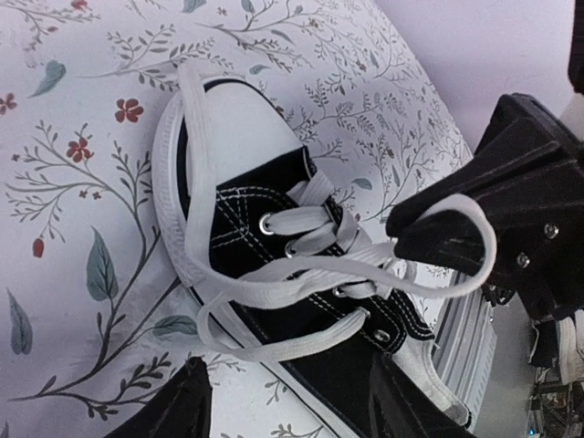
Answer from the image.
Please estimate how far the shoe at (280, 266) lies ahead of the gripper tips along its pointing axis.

2.9cm ahead.

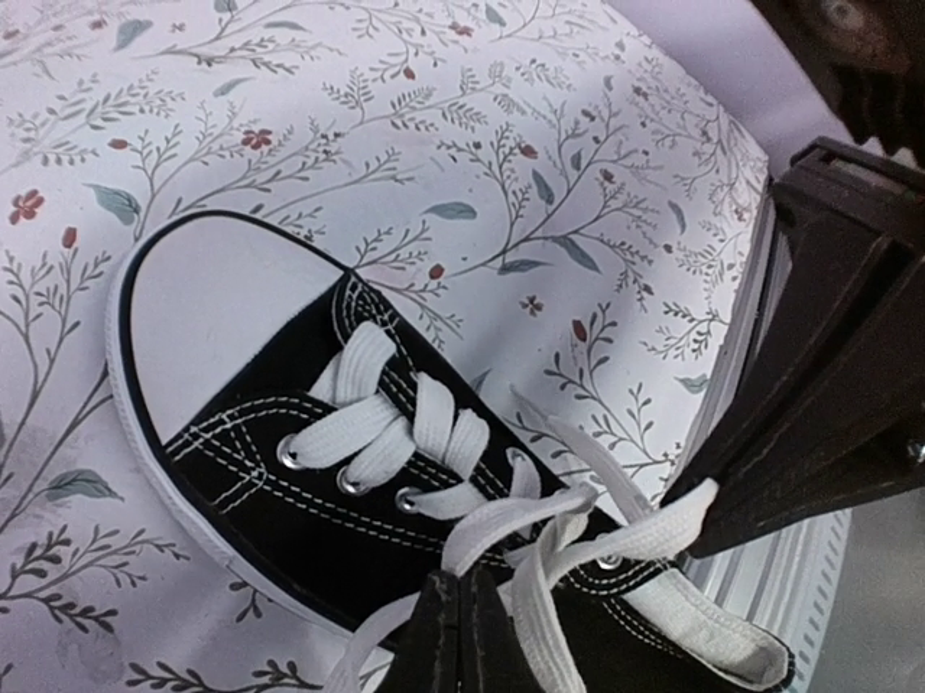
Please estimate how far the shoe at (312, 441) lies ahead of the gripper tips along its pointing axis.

2.8cm ahead.

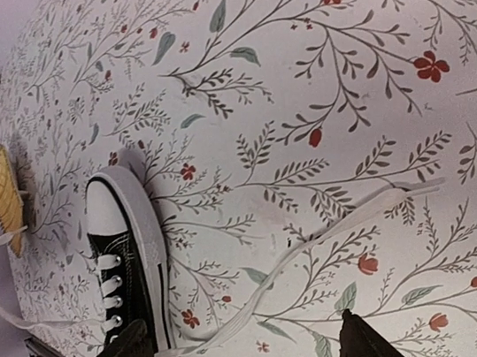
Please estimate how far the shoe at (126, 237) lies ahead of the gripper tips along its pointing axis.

11.5cm ahead.

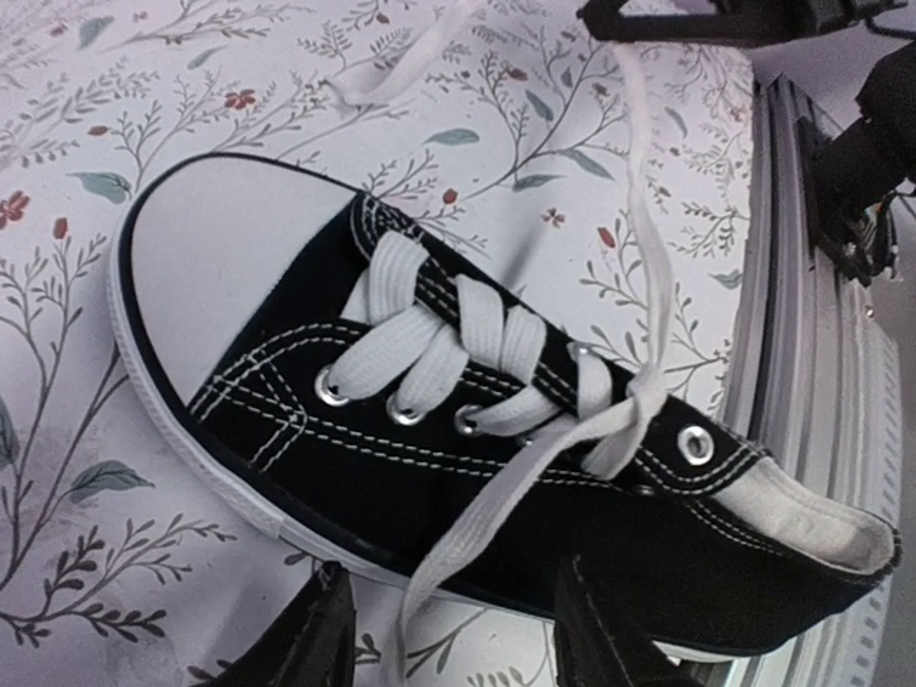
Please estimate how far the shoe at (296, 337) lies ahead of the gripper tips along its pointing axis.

3.0cm ahead.

